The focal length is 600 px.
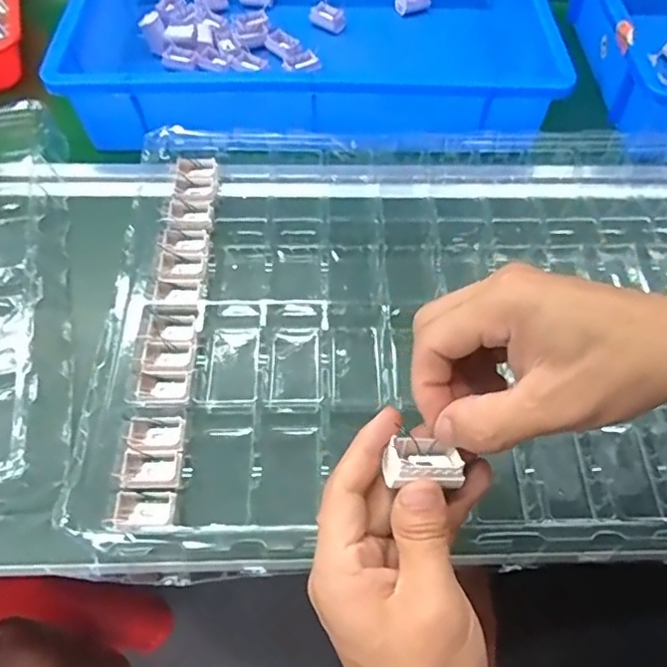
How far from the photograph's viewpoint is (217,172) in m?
0.51

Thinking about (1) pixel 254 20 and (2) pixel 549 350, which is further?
(1) pixel 254 20

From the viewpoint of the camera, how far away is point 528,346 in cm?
24.7

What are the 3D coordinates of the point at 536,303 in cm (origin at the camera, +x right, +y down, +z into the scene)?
(8.4, -1.2, 24.4)

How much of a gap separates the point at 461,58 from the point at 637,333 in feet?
1.77

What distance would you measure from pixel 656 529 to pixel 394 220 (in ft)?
0.91

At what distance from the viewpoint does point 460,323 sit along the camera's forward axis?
0.26m

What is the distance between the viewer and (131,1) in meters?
0.69

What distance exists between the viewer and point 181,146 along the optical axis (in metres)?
0.52

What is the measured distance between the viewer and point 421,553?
244mm

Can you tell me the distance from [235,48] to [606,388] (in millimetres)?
548

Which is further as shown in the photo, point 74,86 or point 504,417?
point 74,86

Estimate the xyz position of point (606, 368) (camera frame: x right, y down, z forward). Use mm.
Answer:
(108, 14, 232)

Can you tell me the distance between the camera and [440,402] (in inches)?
10.56

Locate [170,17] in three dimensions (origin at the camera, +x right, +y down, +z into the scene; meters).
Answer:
(-0.171, -0.333, 0.660)

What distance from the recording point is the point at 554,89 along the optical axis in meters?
0.49

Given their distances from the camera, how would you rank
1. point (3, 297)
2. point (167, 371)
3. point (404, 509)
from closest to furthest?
point (404, 509) → point (167, 371) → point (3, 297)

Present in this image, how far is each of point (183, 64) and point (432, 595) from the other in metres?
0.57

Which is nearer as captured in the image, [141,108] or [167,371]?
[167,371]

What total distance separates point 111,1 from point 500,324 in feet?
1.90

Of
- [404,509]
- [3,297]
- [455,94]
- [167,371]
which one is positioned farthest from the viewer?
[455,94]

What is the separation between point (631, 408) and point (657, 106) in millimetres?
368

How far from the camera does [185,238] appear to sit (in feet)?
1.53
